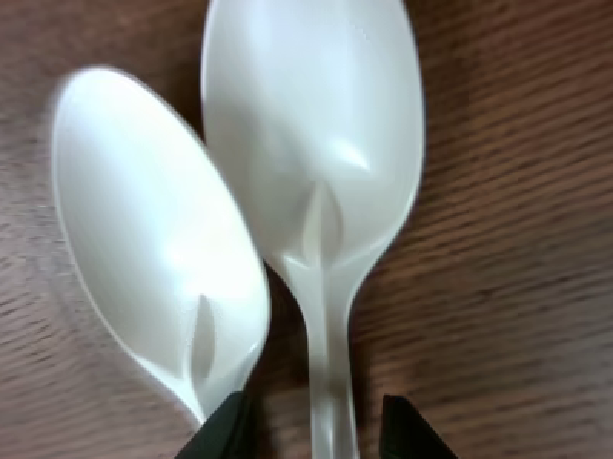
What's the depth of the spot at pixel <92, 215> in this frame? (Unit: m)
0.094
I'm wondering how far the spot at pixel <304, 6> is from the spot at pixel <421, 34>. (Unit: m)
0.022
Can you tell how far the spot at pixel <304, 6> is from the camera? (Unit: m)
0.084
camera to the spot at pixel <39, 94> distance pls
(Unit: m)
0.100
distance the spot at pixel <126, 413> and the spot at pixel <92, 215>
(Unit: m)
0.046
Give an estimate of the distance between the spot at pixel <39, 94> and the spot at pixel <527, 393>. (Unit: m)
0.115
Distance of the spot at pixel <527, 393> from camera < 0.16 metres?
yes
